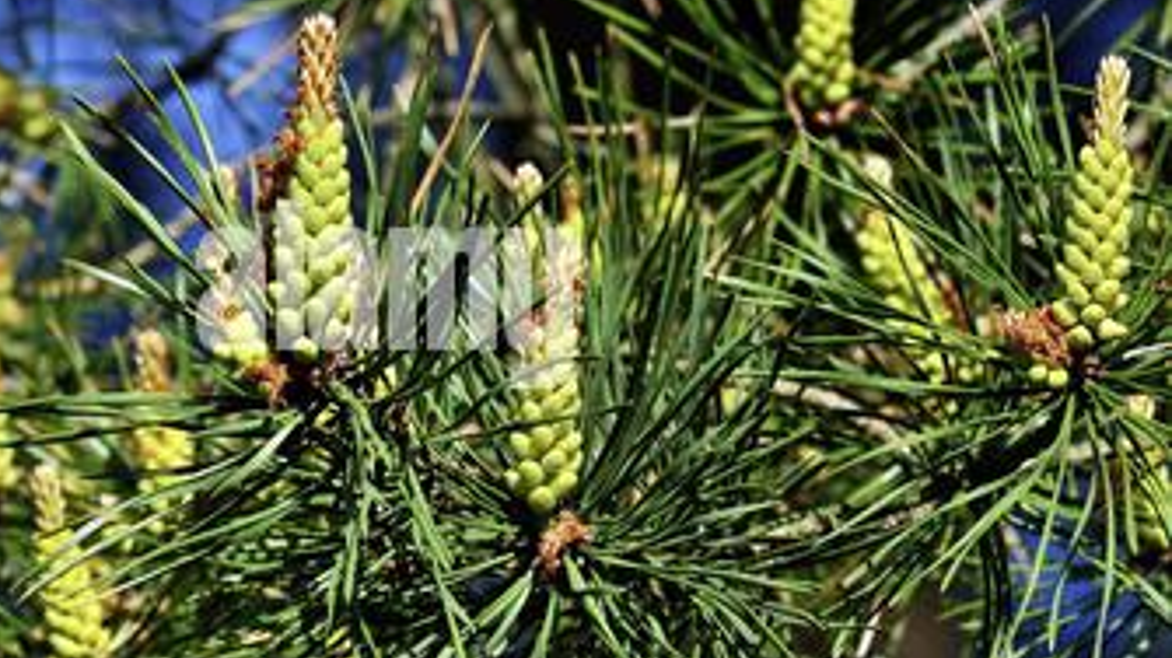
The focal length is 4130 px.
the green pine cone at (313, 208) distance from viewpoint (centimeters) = 55.4
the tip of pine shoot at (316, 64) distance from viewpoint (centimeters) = 54.9
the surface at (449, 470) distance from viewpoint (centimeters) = 58.7
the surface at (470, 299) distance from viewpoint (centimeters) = 59.4
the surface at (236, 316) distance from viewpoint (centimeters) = 56.9
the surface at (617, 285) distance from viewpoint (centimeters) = 59.8
